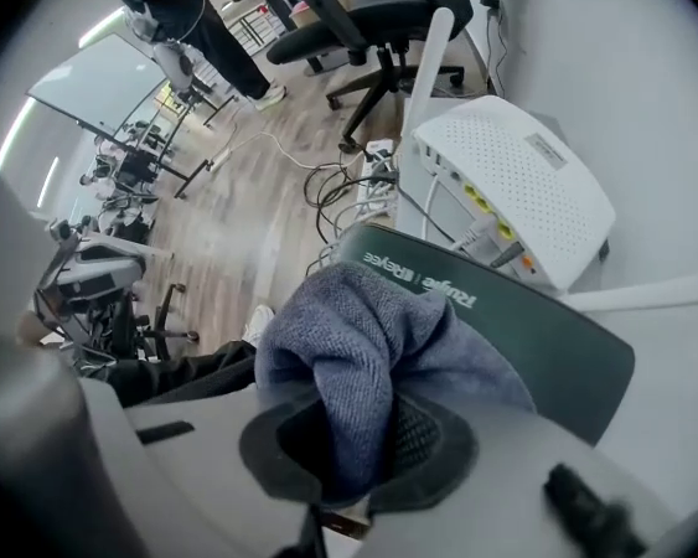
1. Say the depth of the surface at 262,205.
The depth is 85.4 centimeters.
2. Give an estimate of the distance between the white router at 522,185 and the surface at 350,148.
It comes to 73.5 centimeters.
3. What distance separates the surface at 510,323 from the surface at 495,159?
roughly 12.4 centimeters
